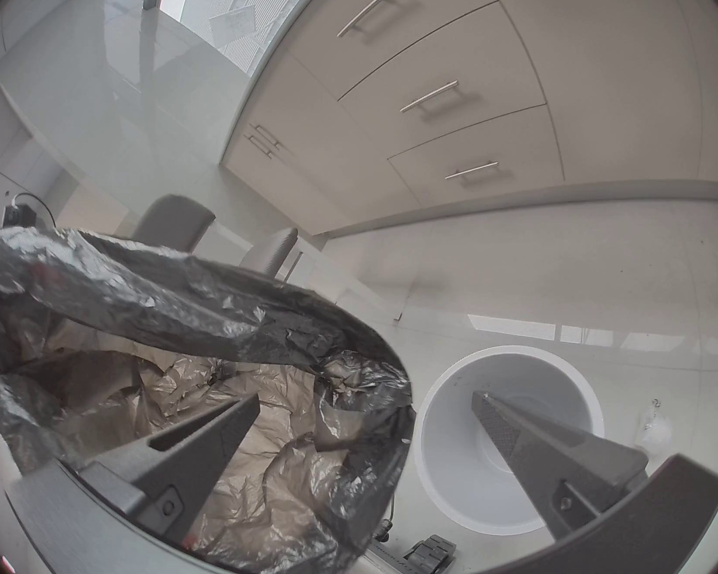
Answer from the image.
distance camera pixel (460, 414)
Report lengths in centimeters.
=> 34.2 cm
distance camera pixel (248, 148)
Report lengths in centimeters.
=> 79.6 cm
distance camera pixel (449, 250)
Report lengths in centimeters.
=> 72.7 cm
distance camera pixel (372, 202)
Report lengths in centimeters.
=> 84.1 cm
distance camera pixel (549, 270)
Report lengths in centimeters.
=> 46.3 cm
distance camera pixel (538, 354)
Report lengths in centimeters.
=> 22.2 cm
